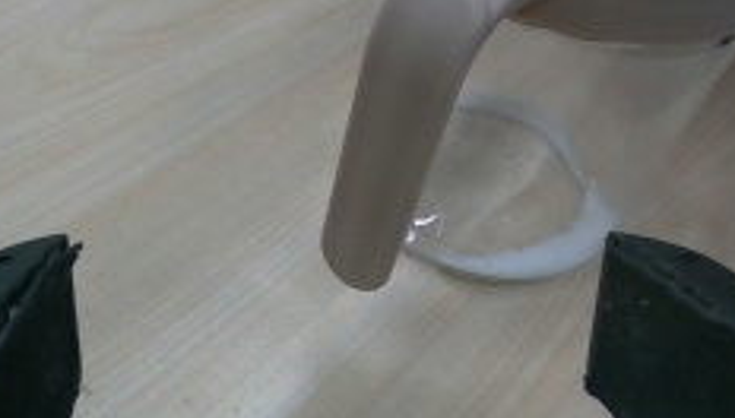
**Question:** If you measured from the camera, would the beige clasp located at x=397, y=112 or the surface at x=147, y=99 be closer?
**Answer:** beige clasp located at x=397, y=112

**Question:** Which has the larger distance to the camera, the jar located at x=625, y=45 or the surface at x=191, y=210?
**Answer:** surface at x=191, y=210

**Question:** Give an estimate of the distance between the beige clasp located at x=397, y=112 and the jar located at x=625, y=45. [centimetres] Roughly is fine. Digits only.
**Answer:** 5

**Question:** Between the surface at x=198, y=121 and the surface at x=676, y=289, what's closest to the camera?
**Answer:** surface at x=676, y=289

**Question:** Camera distance of the surface at x=90, y=144? [centimetres] Roughly is fine. Digits only.
**Answer:** 20

**Question:** The surface at x=492, y=327 — depth? [centimetres] Roughly is fine. Digits only.
**Answer:** 18

**Question:** What's the depth of the surface at x=7, y=112 in this frame? [centimetres] Roughly is fine. Digits only.
**Answer:** 20

**Question:** Find the real distance, not the image one, between the surface at x=492, y=327 and the surface at x=90, y=144. [centimetres] Roughly is fine. Digits only.
**Answer:** 12

